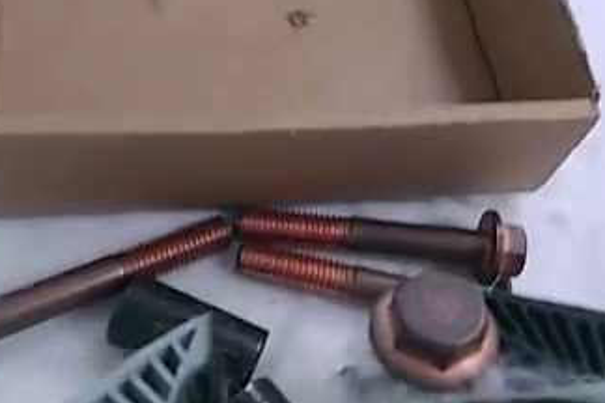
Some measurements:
Edge to edge, how wide is the copper-coloured bolt located at 432,329?
0.020 m
The cardboard box and the copper-coloured bolt located at 432,329: which one is nearer to the camera?
the copper-coloured bolt
